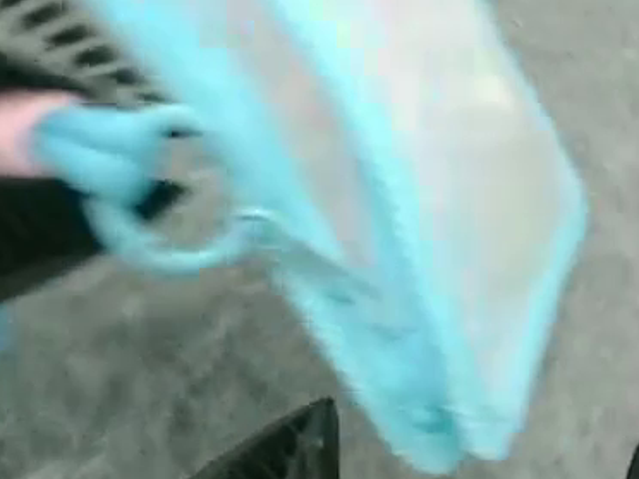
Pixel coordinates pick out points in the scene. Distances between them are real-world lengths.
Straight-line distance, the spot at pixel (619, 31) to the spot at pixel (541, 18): 45 mm.
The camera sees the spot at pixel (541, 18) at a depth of 336 mm.
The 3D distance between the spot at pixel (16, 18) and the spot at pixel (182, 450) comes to 145 mm.
